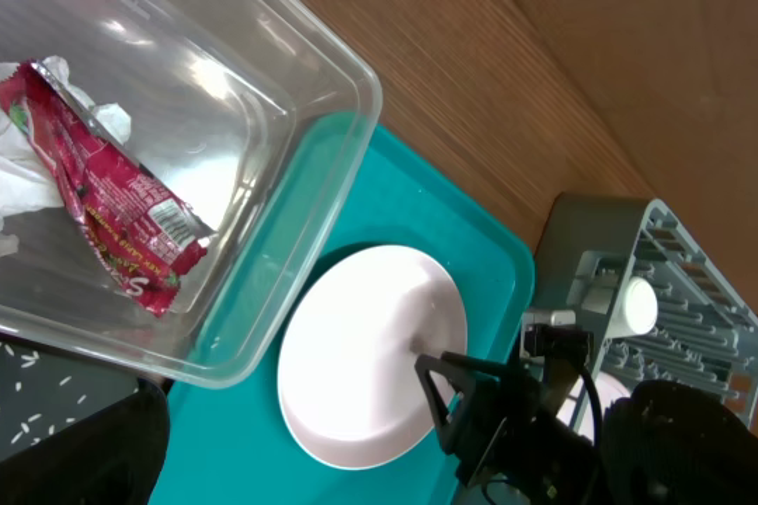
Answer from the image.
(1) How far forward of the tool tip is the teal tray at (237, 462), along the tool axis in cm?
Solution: 16.0 cm
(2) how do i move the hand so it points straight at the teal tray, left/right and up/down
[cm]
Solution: left: 11.0 cm; down: 21.1 cm
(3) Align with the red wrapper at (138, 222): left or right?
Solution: left
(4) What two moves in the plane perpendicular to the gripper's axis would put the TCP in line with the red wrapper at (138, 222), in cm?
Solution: left: 14.3 cm; down: 2.6 cm
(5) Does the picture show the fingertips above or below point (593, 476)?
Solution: above
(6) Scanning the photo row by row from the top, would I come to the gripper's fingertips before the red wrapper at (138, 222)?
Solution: no
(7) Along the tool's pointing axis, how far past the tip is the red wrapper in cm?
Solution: 17.1 cm
